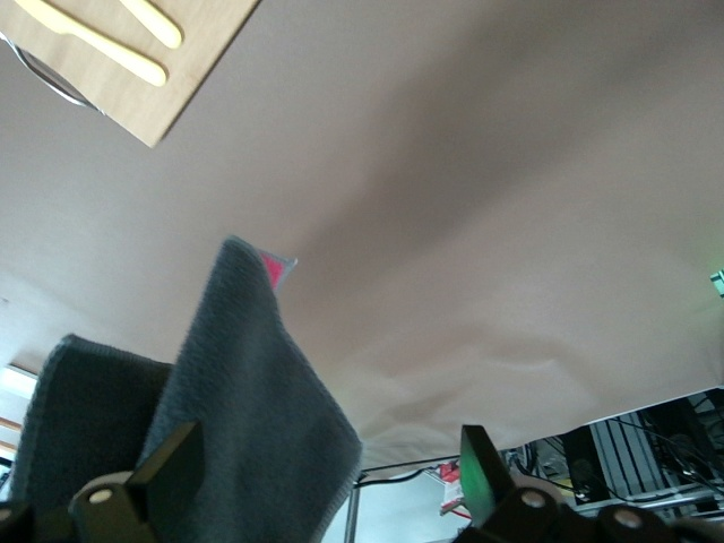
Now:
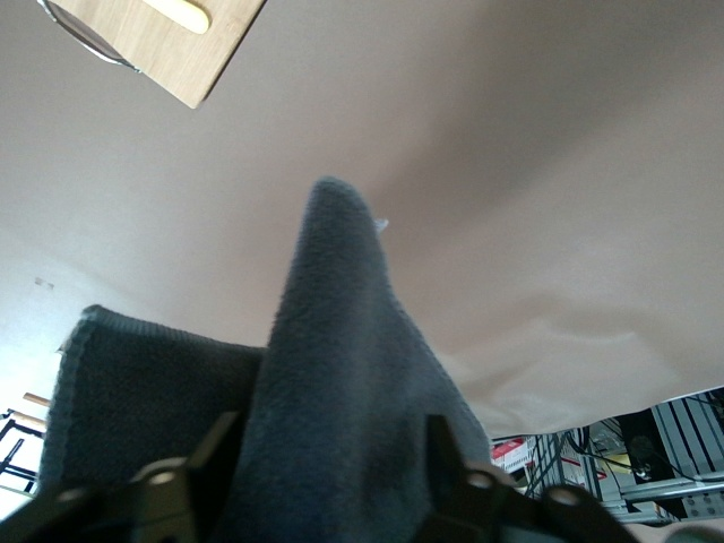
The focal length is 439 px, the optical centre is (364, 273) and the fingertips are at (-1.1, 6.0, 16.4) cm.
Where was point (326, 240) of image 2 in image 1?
[223, 289]
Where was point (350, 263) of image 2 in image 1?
[241, 307]
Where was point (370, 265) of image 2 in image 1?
[260, 308]
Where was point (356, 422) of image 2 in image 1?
[233, 427]
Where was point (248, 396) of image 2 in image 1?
[158, 404]
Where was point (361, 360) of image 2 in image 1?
[244, 380]
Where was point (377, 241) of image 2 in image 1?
[270, 288]
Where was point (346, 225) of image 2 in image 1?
[241, 277]
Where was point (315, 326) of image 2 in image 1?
[207, 355]
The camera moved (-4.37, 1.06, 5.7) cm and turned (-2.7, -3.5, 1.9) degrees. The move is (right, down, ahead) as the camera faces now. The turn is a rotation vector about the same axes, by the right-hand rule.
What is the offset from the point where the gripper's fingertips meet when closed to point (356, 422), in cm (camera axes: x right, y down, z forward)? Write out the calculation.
Same point in image 1: (233, 427)
Lens distortion: small
Without the rotation = (233, 427) rotated by (2.7, 3.5, -1.9) degrees = (268, 406)
Shift in x = 268 - 356 = -88 px
Pixels from centre = 268 - 364 = -96 px
Depth = (focal length · move right - pixels from centre · move ahead) / shift = (439 · (-4.37) - (-96) · 5.7) / (-88) = (-1918.43 - (-547.2)) / (-88) = -1371.23 / (-88) = 15.6 cm
Right of the camera = (x - centre x) · depth / focal length = (356 - 364) · 15.6 / 439 = -0.3 cm
Down from the camera = (y - centre y) · depth / focal length = (422 - 273) · 15.6 / 439 = 5.3 cm
Offset = (right, down, depth) - fingertips = (-0.3, 5.3, 15.6) - (-1.1, 6.0, 16.4) = (0.8, -0.7, -0.8) cm
Would the fingertips close on that exact spot? yes
